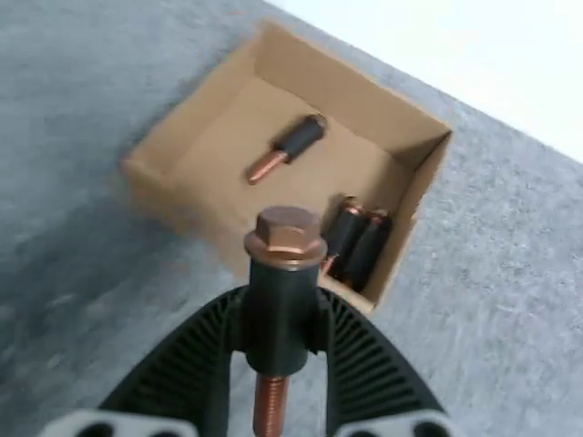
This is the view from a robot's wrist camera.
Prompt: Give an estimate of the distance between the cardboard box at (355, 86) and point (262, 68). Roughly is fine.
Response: 8 centimetres.

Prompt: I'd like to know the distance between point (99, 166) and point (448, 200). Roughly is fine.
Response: 25 centimetres.

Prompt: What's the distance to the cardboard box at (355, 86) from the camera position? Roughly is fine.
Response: 30 centimetres.

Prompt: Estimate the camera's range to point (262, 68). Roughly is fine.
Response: 32 centimetres.

